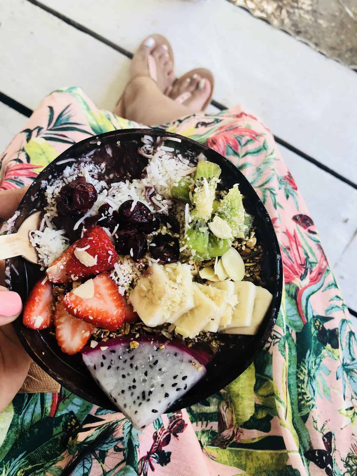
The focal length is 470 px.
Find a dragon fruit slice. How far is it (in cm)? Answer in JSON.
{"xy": [145, 373], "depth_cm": 24.7}
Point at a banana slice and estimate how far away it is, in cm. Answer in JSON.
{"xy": [163, 294], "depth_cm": 23.7}
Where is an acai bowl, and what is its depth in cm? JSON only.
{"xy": [145, 272], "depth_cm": 25.3}
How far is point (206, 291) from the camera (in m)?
0.244
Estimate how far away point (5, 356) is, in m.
0.297
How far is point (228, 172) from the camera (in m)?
0.261
